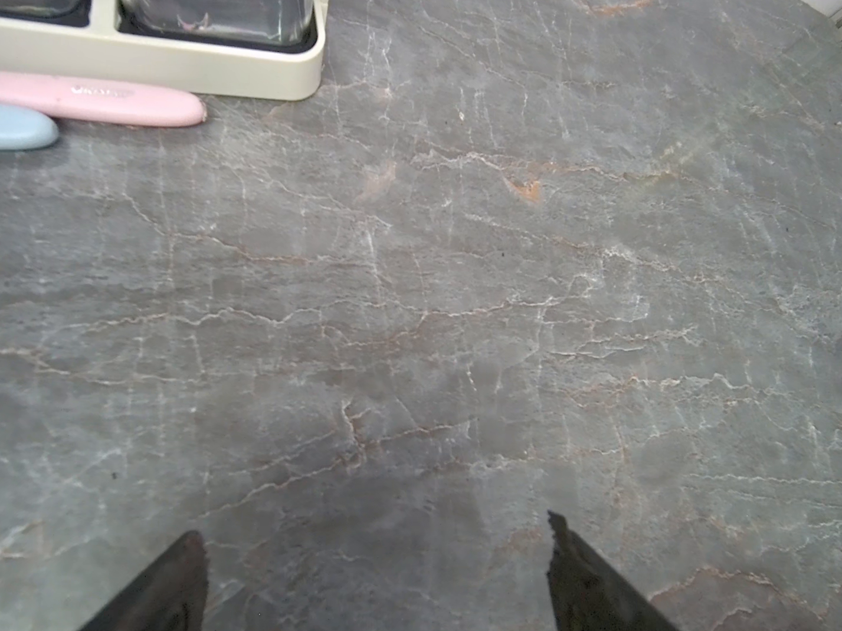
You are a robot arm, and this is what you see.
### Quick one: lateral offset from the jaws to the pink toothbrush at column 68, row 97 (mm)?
109 millimetres left.

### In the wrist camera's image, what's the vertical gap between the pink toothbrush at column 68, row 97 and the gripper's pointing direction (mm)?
94 millimetres up.

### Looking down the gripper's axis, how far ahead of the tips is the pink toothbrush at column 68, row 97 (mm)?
95 millimetres.

